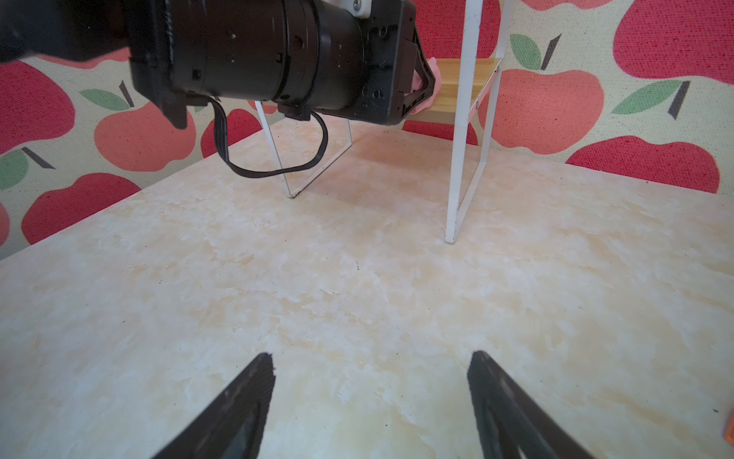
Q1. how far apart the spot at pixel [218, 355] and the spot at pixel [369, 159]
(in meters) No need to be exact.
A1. approximately 0.39 m

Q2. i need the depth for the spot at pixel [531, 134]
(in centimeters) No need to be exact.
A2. approximately 47 cm

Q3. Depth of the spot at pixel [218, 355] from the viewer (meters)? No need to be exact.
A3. approximately 0.27 m

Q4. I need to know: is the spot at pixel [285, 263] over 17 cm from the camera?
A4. yes

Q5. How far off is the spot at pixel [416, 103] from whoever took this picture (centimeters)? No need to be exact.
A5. approximately 22 cm

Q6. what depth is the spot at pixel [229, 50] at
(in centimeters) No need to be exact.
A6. approximately 11 cm

